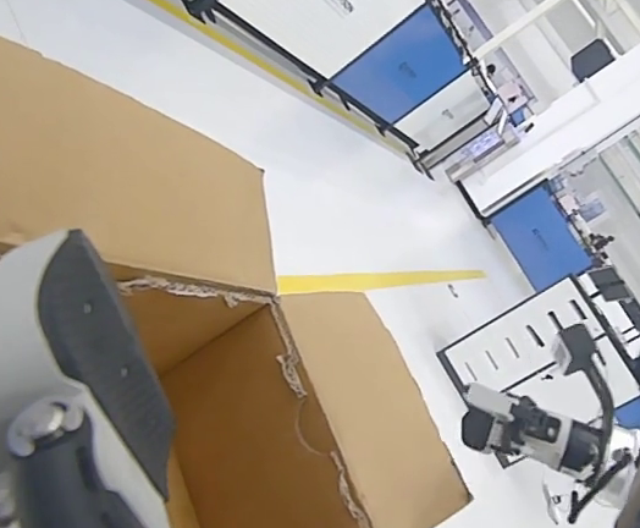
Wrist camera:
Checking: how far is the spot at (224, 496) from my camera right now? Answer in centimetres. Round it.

Somewhere near 49 centimetres.

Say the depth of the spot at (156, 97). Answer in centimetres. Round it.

223 centimetres, roughly.

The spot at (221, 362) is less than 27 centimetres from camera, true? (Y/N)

N.

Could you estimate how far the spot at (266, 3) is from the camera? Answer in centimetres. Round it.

317 centimetres from the camera.

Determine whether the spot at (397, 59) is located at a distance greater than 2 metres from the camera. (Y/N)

Y.

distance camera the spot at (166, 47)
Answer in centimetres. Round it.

Depth: 254 centimetres.

